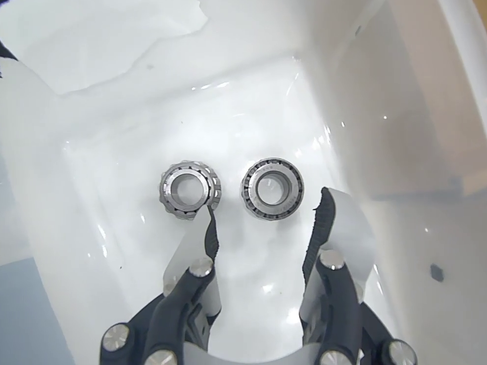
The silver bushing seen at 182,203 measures 36 mm across.
